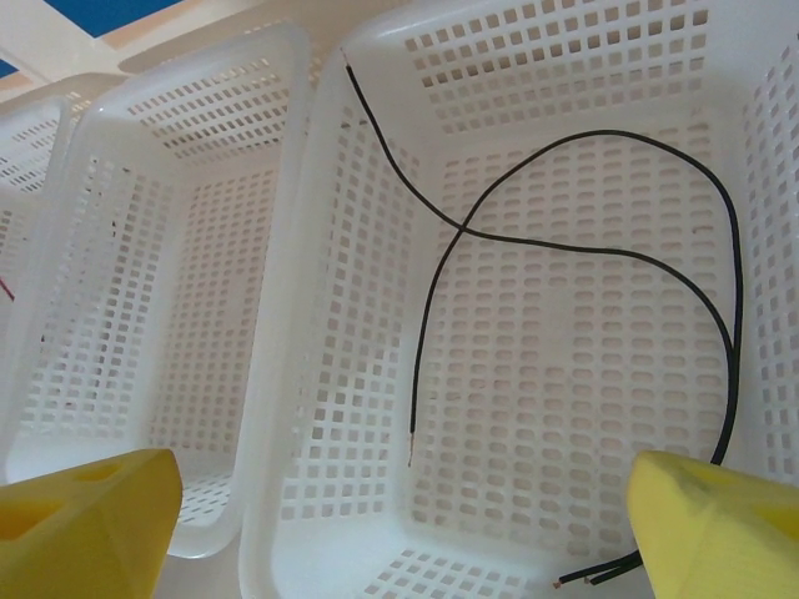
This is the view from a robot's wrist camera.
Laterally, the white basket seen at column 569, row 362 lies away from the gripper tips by 10 cm right.
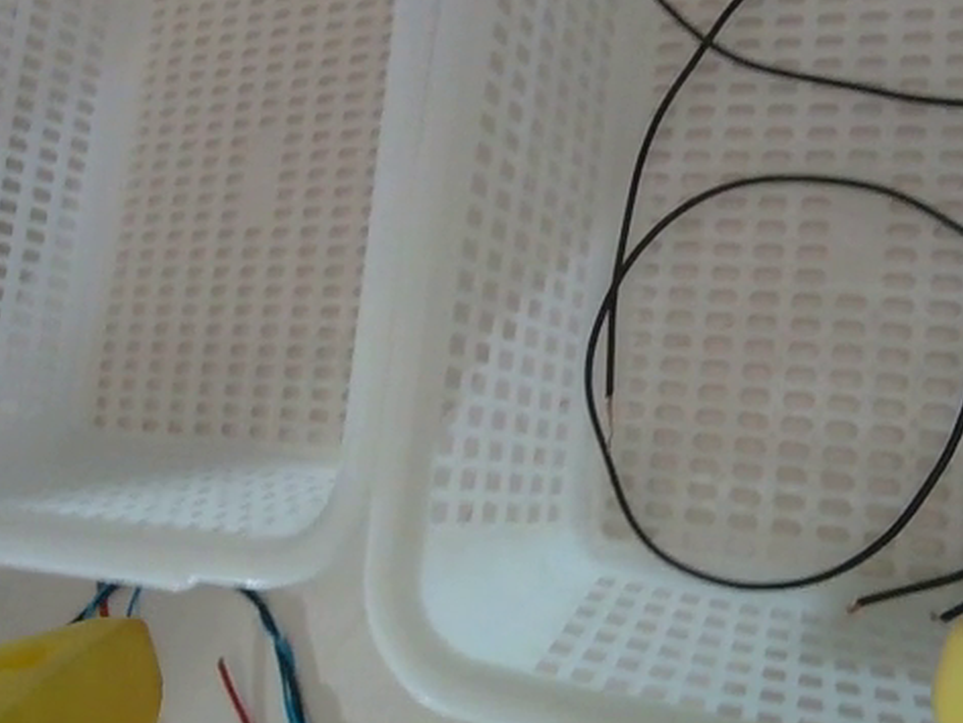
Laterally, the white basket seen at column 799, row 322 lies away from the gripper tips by 10 cm right.
